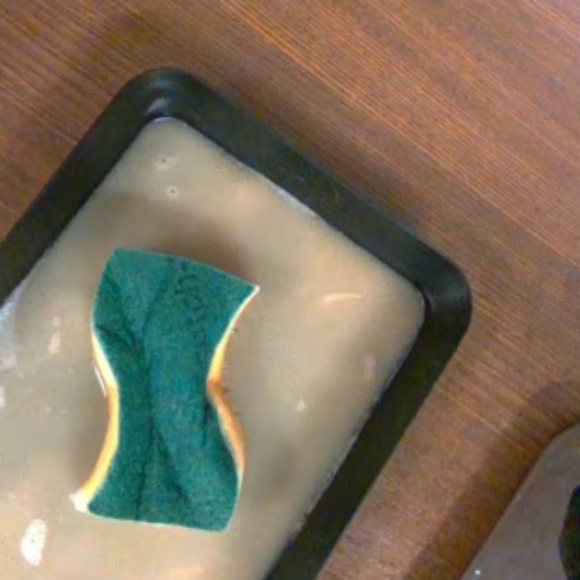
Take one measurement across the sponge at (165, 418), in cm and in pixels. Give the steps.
Real size ≈ 11.2 cm
Edges: (154, 522), (183, 260)
Apparent size = √((183 − 154)² + (522 − 260)²) = 264 px
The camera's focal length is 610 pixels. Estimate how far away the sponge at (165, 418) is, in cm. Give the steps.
Distance from the camera = focal length × real size / apparent size = 610 × 11.2 / 264 = 25.9 cm
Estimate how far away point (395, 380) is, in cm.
30.0
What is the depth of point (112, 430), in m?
0.25
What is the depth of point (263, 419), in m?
0.29
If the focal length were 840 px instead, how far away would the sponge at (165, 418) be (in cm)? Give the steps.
Distance from the camera = focal length × real size / apparent size = 840 × 11.2 / 264 = 35.6 cm
